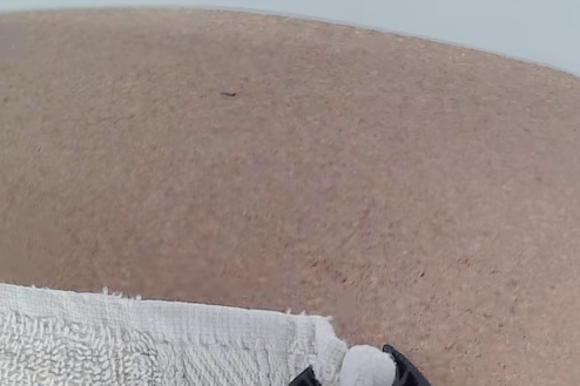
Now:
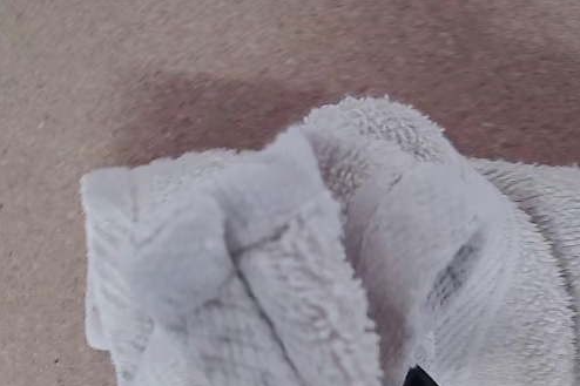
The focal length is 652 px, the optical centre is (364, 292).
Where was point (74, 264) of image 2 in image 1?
out of view
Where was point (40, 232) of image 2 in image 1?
out of view
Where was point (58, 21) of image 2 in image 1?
out of view
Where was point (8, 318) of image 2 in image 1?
out of view
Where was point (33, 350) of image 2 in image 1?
out of view
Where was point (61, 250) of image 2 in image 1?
out of view
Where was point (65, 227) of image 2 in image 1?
out of view
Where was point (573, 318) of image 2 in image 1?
out of view
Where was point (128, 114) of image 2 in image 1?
out of view
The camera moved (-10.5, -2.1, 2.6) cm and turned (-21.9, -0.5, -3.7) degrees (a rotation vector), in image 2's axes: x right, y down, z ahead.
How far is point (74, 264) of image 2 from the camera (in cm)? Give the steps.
In image 1: out of view, so can't triangulate
Estimated depth ≈ 18.1 cm
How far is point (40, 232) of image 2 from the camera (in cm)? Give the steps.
In image 1: out of view, so can't triangulate
Estimated depth ≈ 17.8 cm
